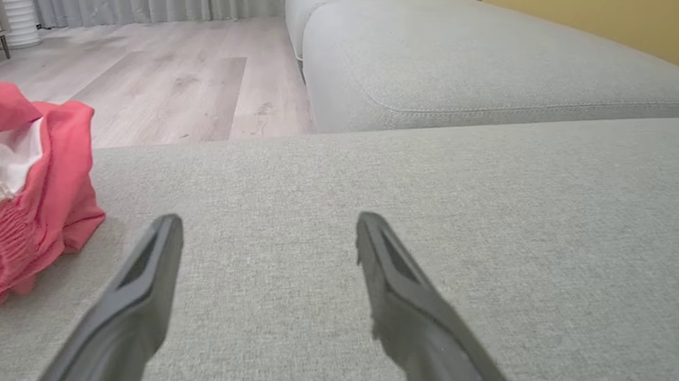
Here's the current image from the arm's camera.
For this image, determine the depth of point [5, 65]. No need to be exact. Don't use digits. two hundred sixteen centimetres
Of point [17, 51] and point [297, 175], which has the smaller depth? point [297, 175]
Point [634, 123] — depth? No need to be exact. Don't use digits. forty-nine centimetres
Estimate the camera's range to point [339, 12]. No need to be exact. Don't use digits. one hundred twenty-five centimetres
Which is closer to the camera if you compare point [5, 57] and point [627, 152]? point [627, 152]
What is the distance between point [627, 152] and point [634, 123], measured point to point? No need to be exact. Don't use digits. twelve centimetres
